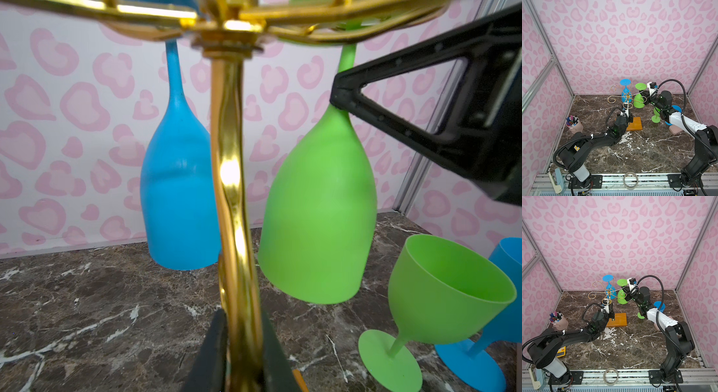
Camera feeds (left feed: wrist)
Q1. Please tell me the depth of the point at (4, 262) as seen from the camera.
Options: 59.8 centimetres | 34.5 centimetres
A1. 34.5 centimetres

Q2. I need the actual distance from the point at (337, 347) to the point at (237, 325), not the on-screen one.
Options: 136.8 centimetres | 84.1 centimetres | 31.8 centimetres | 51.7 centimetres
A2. 31.8 centimetres

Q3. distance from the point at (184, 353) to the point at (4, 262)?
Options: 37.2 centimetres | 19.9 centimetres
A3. 37.2 centimetres

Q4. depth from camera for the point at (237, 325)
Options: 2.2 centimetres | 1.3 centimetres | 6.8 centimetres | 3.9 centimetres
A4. 6.8 centimetres

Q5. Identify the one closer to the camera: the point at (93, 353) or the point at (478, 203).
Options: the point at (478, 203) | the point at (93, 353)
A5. the point at (93, 353)

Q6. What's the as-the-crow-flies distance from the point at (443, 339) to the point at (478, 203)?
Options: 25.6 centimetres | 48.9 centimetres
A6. 48.9 centimetres

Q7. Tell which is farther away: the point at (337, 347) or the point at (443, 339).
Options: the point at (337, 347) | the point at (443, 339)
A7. the point at (337, 347)

